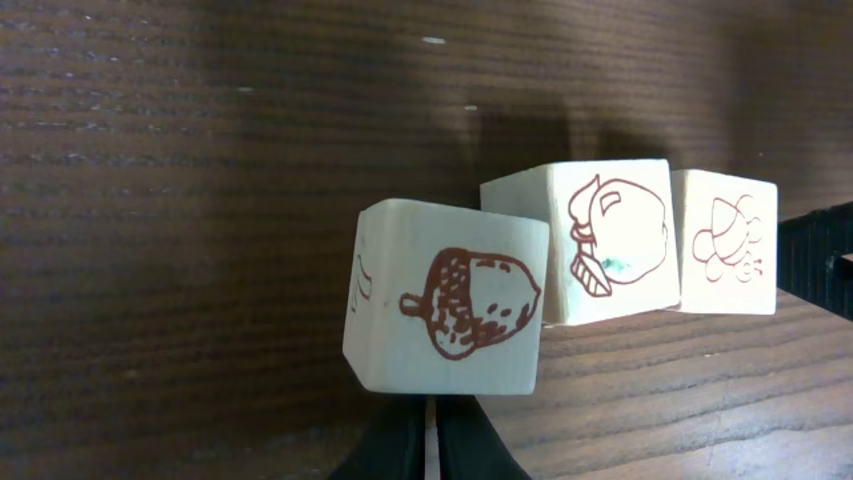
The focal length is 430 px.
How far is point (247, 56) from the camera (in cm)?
8.9
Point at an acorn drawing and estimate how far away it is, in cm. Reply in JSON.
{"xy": [475, 315], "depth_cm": 7.3}
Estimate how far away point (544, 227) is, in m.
0.078
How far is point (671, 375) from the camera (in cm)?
12.7
